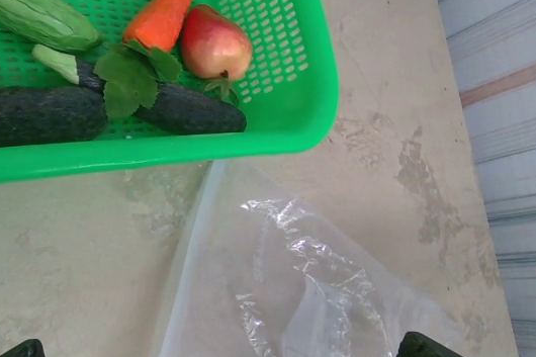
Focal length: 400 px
Any idea how wide the red apple near (215, 47) is? [cm] 6.1 cm
From this vantage point, how far off is the red apple near (215, 47)? [cm] 31.2 cm
